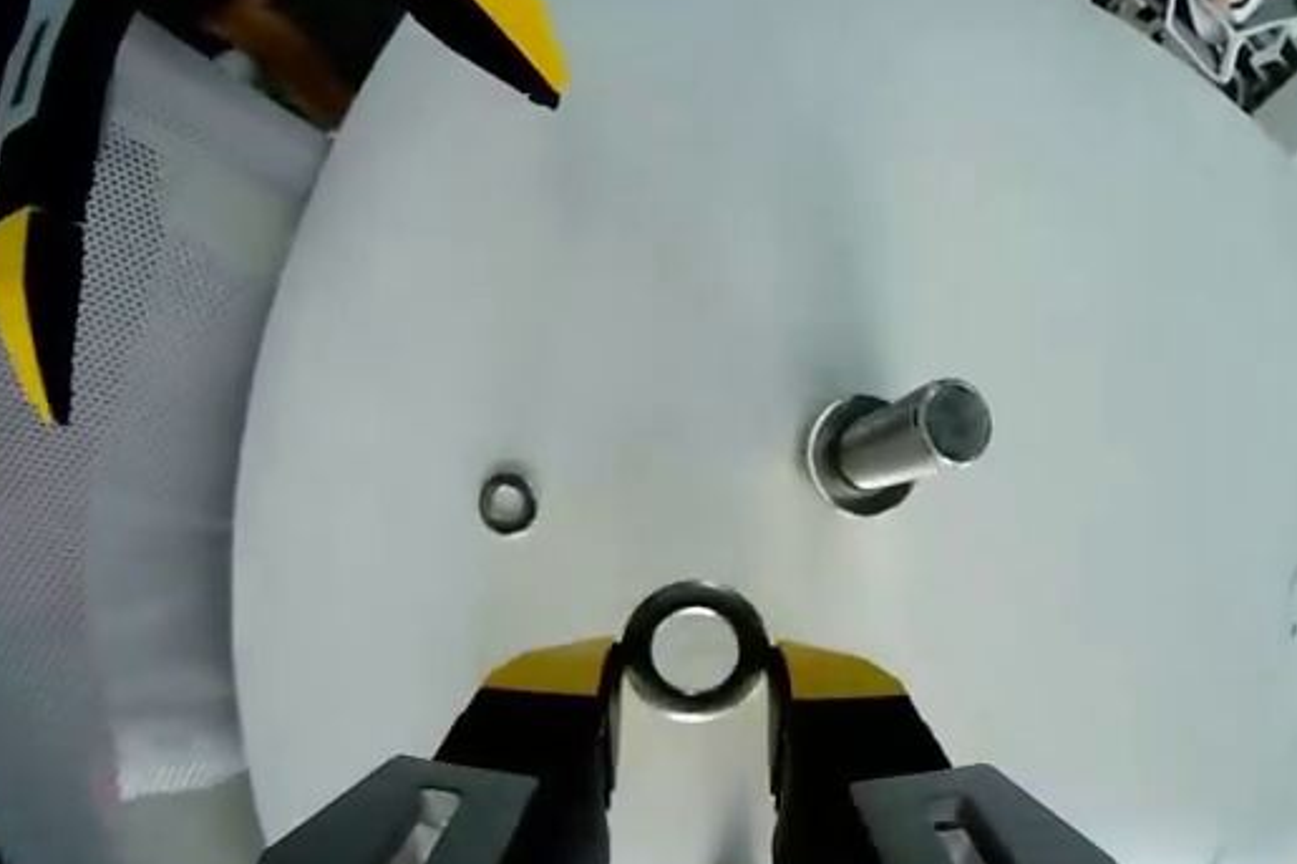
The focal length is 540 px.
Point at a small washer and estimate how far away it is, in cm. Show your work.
Position in the image: (507, 502)
Edges: (508, 472), (508, 535)
Size in the image = 535 - 472 = 63 px
Real size ≈ 1.9 cm
Depth = focal length × real size / size in the image = 540 × 1.9 / 63 = 16.3 cm
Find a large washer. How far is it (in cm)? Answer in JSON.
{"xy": [696, 648], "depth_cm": 14.2}
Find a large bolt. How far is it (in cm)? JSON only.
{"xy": [892, 442], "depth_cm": 10.1}
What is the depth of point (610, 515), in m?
0.149
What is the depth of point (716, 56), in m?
0.186
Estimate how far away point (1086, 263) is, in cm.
17.0
